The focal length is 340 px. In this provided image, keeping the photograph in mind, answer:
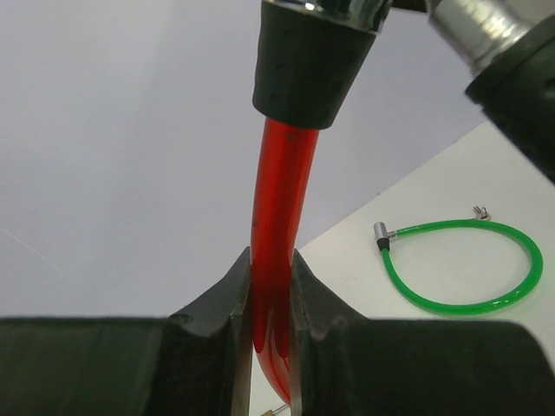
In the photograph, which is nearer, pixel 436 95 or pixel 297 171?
pixel 297 171

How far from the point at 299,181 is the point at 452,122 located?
0.798 metres

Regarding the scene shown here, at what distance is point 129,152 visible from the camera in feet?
1.831

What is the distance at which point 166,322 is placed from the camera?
0.036 m

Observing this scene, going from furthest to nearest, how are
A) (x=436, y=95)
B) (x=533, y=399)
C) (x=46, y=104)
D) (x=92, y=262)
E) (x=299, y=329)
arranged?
(x=436, y=95)
(x=92, y=262)
(x=46, y=104)
(x=299, y=329)
(x=533, y=399)

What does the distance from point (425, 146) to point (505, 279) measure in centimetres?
39.9

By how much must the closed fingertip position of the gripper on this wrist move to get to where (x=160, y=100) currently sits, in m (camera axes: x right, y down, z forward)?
(-0.191, -0.204, 0.401)

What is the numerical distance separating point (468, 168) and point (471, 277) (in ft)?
0.973

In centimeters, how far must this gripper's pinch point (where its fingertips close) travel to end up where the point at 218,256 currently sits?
53.7

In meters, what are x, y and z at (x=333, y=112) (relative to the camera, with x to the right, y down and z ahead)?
(0.012, -0.023, 0.076)

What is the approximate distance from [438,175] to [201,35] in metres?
0.527

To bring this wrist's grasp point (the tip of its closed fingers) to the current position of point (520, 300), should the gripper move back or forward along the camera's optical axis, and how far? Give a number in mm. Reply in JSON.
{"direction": "forward", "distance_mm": 251}

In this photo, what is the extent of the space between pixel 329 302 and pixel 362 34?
6.2 centimetres

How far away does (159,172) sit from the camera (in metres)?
0.582

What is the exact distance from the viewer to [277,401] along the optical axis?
0.447 m

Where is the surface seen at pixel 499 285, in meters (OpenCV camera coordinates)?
(0.283, 0.094, 0.430)

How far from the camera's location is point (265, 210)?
0.296 ft

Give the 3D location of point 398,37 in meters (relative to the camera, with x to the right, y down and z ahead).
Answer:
(0.233, -0.343, 0.653)

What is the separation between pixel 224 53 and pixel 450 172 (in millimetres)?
498

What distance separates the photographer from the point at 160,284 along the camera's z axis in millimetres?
647

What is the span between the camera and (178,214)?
0.616 m

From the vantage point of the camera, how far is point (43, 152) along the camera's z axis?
518mm

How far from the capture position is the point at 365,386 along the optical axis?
0.104 ft

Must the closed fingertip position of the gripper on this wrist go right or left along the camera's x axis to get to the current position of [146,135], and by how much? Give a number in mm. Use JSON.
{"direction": "left", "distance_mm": 217}

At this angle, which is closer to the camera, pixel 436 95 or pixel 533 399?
pixel 533 399

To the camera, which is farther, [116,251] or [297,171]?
[116,251]

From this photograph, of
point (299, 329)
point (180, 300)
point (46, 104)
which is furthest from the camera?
point (180, 300)
